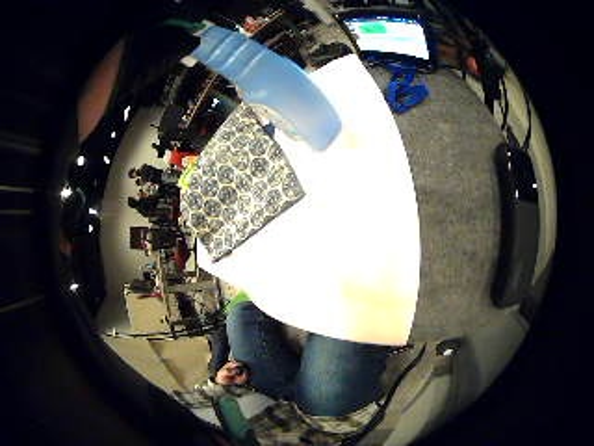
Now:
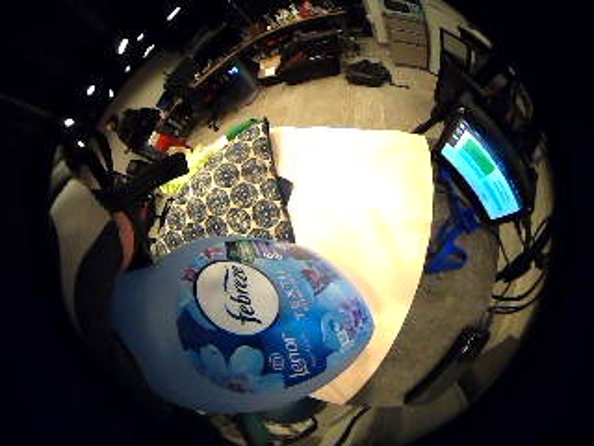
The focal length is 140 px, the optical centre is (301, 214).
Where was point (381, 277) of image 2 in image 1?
[356, 132]
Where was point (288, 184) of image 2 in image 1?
[271, 126]
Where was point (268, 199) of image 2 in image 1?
[258, 138]
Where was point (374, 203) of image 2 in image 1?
[328, 98]
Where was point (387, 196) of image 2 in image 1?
[336, 90]
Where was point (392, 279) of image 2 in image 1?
[367, 128]
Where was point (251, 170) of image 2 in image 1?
[242, 128]
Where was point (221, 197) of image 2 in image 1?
[225, 150]
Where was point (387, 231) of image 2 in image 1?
[344, 105]
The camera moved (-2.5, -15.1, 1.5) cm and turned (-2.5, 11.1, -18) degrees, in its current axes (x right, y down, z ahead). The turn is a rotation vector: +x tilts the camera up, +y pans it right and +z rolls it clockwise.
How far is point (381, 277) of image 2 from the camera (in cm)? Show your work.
Match in image 1: (356, 132)
Lens distortion: too large to triangulate
Depth ≈ 13.3 cm
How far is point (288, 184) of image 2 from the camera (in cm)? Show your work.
Match in image 1: (271, 126)
Lens distortion: too large to triangulate
Depth ≈ 20.2 cm
